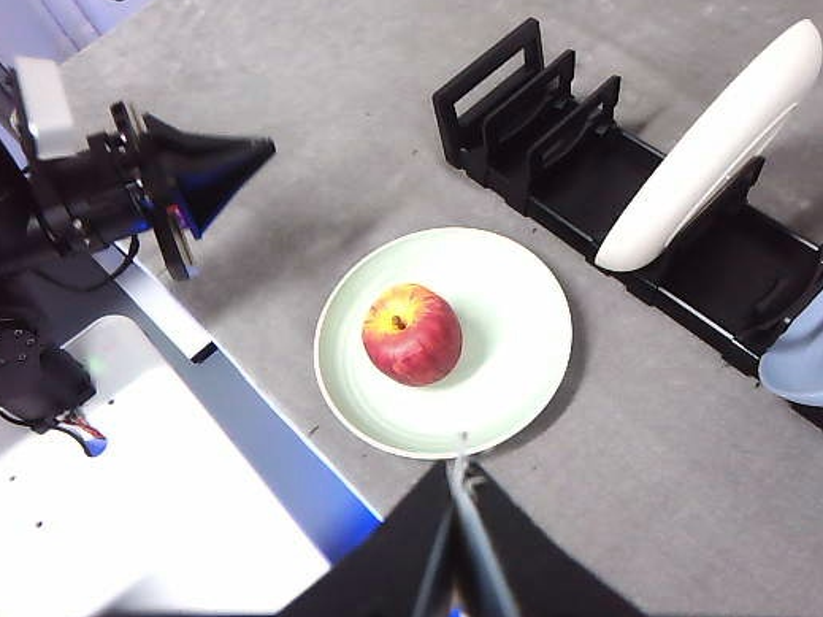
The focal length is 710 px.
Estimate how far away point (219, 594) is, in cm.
50.2
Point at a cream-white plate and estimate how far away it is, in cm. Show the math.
Position in the image: (506, 298)
Opposite edges: (314, 342), (570, 342)
Apparent size = 570 - 314 = 256 px
Real size: about 19.7 cm
Distance = focal length * real size / apparent size = 710 * 19.7 / 256 = 54.6 cm
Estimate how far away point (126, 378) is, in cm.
59.2
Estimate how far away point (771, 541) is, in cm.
46.5
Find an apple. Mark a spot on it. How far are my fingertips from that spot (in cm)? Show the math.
Where the fingertips would meet: pixel (457, 478), depth: about 13.4 cm
Apple: pixel (411, 335), depth: about 50.3 cm
Forward = object depth - fingertip depth = 50.3 - 13.4 = 36.9 cm
Right of the fingertips: about -3.3 cm
Down from the fingertips: about -2.9 cm
Total distance = sqrt(forward^2 + right^2 + down^2) = sqrt(36.9^2 + (-3.3)^2 + (-2.9)^2) = 37.2 cm
